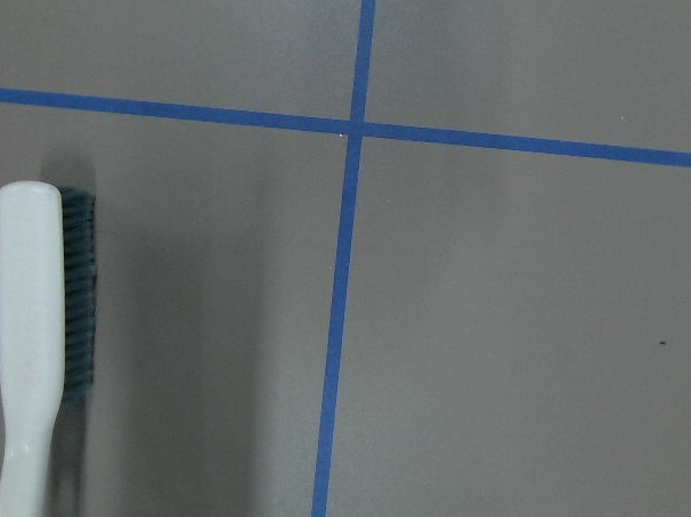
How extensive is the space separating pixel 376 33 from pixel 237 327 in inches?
8.99

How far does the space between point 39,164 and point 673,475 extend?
1.628 ft

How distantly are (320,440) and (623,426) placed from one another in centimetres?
21.3

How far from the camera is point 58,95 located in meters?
0.366

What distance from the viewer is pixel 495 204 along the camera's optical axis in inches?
14.65

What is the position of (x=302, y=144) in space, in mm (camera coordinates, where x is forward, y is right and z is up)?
(370, -30, 80)

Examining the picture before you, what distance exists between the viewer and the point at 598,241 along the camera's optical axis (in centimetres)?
37.3

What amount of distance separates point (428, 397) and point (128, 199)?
0.251m

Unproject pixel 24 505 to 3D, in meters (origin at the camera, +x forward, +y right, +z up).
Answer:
(0.302, -0.185, -0.143)

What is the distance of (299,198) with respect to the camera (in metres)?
0.369

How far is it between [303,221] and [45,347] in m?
0.180

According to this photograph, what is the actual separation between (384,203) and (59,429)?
0.276 metres

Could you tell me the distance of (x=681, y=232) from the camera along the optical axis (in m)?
0.374

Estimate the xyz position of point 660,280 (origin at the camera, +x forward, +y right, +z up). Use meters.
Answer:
(0.374, 0.223, -0.016)

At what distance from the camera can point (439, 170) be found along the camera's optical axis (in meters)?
0.372

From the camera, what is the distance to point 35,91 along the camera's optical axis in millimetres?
366

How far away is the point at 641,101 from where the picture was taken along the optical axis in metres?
0.374

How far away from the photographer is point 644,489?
372mm
